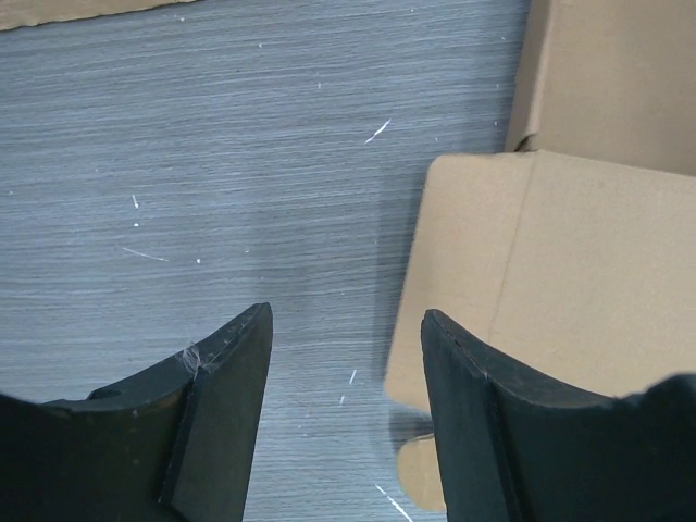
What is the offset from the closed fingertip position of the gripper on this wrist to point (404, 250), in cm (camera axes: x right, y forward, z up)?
(4.1, 15.0, 2.6)

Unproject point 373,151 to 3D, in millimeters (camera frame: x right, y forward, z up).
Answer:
(18, 306, 80)

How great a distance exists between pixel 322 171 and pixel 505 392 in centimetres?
25.4

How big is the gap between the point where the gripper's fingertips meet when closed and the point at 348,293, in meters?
0.150

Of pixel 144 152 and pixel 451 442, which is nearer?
pixel 451 442

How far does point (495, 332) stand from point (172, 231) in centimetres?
23.9

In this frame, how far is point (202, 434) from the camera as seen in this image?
8.2 centimetres

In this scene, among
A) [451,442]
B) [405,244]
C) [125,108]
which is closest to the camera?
[451,442]

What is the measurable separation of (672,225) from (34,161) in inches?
18.29

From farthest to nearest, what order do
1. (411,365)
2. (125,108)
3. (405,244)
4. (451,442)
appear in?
(125,108), (405,244), (411,365), (451,442)

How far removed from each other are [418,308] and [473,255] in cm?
5.0

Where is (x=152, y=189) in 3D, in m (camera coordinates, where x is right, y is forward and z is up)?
(-0.146, 0.316, 0.055)

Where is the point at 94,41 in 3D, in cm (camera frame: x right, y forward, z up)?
(-19.8, 32.8, 17.2)

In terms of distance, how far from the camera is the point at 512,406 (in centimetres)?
6.7

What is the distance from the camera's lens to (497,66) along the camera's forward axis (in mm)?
304

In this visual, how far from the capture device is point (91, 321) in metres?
0.312

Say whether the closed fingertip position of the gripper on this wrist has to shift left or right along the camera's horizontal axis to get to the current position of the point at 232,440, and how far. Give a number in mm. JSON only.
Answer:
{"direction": "left", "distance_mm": 26}

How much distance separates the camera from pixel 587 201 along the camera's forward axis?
282mm

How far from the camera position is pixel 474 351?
10.1cm

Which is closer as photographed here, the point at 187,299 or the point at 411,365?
the point at 411,365

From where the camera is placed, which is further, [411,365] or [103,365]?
[103,365]

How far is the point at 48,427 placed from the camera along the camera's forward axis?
0.147 feet

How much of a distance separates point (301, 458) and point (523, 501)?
0.252 meters

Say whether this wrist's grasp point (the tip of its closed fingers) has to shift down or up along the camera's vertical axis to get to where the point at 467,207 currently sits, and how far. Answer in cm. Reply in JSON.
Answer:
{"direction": "up", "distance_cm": 5.2}

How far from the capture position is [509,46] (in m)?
0.304

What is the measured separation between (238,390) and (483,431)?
60mm

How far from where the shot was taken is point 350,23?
0.314 meters
